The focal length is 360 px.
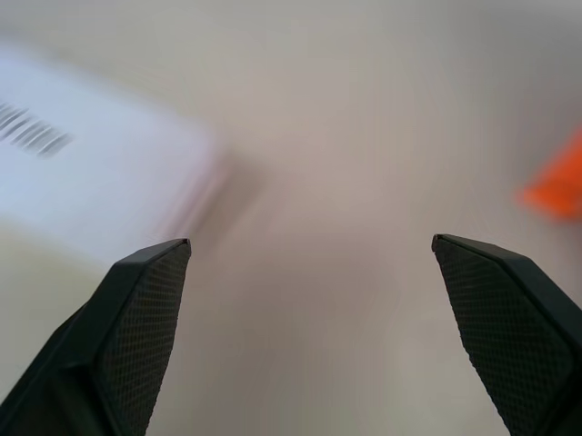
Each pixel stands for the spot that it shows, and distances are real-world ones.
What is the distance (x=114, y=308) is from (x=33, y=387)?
15mm

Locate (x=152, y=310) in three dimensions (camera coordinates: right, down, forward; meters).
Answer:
(-0.027, 0.019, 0.073)

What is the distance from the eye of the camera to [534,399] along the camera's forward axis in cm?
6.3

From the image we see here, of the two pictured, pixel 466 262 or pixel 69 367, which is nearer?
pixel 69 367

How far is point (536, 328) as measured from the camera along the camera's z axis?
2.43 inches

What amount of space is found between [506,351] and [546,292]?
0.047 feet

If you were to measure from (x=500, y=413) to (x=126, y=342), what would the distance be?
7.4 cm

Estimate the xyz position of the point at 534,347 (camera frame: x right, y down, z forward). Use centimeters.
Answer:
(4.4, 2.3, 6.2)

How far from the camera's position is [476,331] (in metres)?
0.08

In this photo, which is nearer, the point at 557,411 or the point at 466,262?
the point at 557,411

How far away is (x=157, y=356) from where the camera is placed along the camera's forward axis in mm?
76

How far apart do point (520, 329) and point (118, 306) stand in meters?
0.07

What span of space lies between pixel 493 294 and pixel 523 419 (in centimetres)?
2.3

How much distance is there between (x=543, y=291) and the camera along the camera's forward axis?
6.5cm

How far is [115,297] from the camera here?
0.211 feet

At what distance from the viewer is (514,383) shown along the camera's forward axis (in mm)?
68

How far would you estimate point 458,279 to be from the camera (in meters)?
0.09

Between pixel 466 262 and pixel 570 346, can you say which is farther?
pixel 466 262

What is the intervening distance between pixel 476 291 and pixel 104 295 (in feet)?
0.25

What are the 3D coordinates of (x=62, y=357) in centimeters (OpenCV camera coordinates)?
(-3.5, 2.2, 5.5)

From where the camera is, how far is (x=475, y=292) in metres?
0.08
